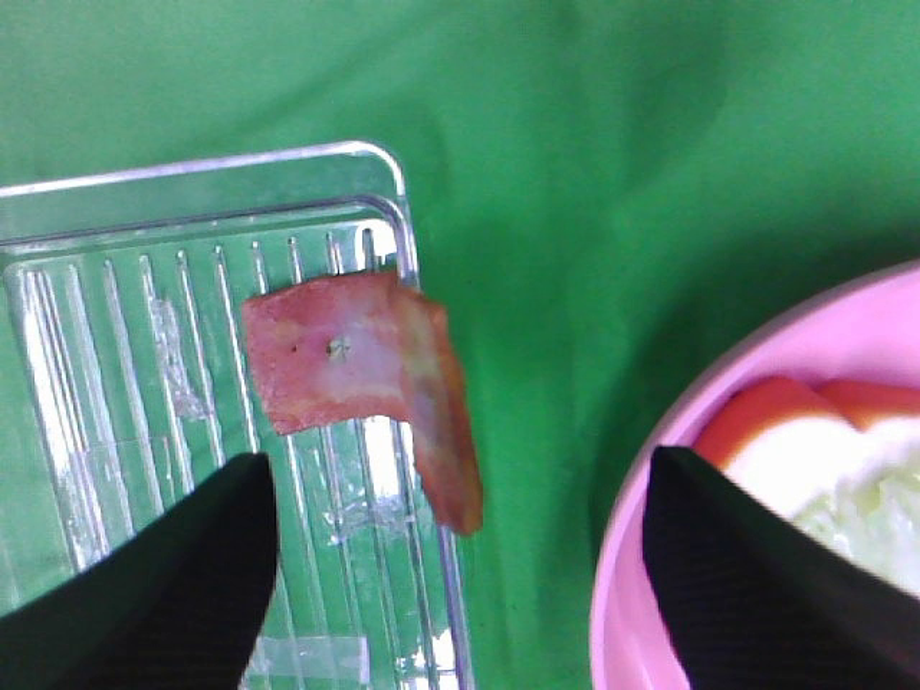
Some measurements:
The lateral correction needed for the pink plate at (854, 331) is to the right.
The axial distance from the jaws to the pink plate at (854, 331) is 7.2 cm.
